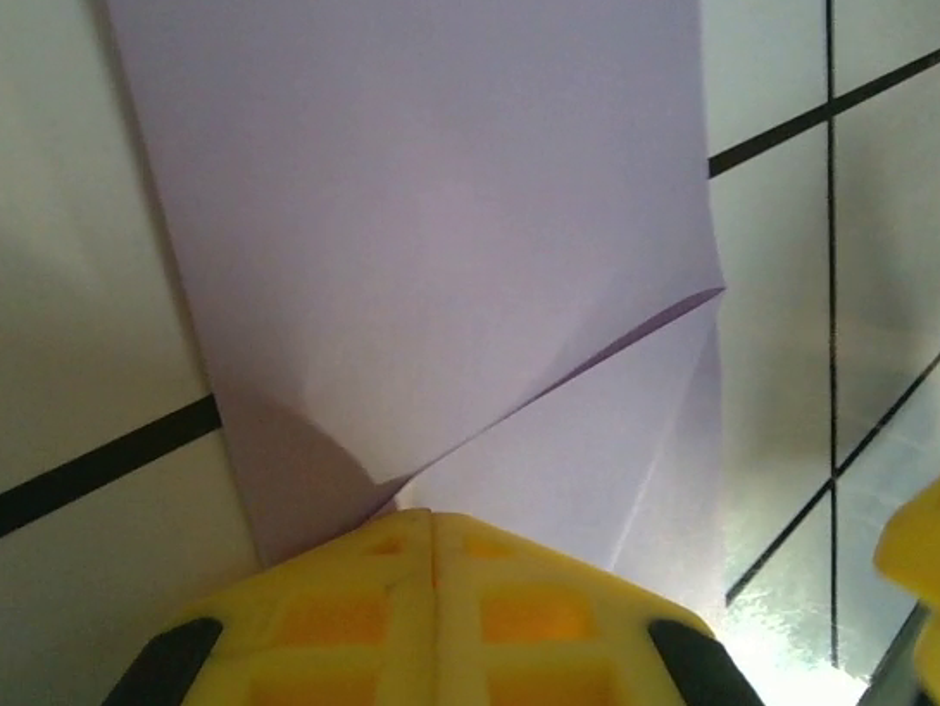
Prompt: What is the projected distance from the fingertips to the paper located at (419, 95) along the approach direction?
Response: 19 mm

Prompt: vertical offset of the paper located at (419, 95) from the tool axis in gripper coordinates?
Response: up 57 mm

